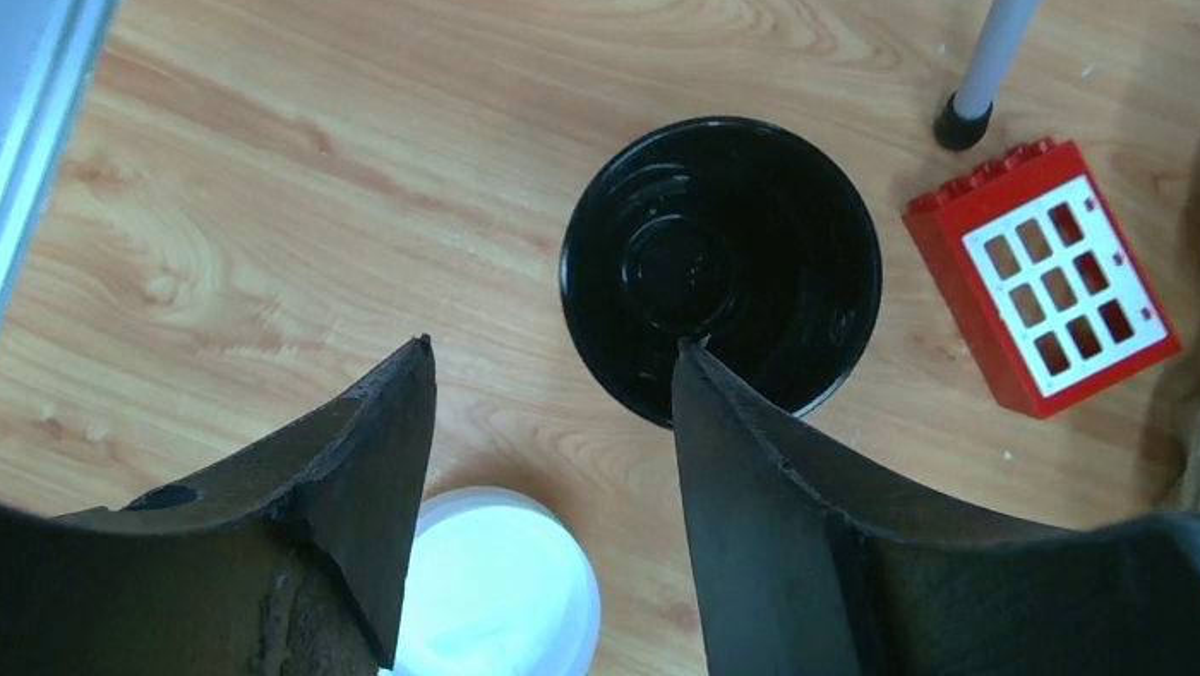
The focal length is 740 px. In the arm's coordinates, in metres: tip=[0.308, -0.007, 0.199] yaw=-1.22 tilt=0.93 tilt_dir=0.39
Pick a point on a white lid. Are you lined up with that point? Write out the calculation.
White lid: pixel (503, 603)
Where the gripper would land if lowered vertically: (562, 343)
Gap right in the picture ≈ -0.025 m
Gap up in the picture ≈ -0.110 m
Picture right, in the arm's axes = (cos(yaw), sin(yaw)) = (cos(-1.22), sin(-1.22)) = (0.344, -0.939)
Picture up, in the arm's axes = (-sin(yaw), cos(yaw)) = (0.939, 0.344)
Move = gap right × picture right + gap up × picture up = -0.025 × (0.344, -0.939) + (-0.110) × (0.939, 0.344) = (-0.112, -0.014) m
Goal = tip + move = (0.308, -0.007) + (-0.112, -0.014) = (0.196, -0.021) m
Length of the move = √((-0.112)² + (-0.014)²) = 0.113 m
Lined up (within 0.02 m)? 0.113 ≥ 0.02, so no
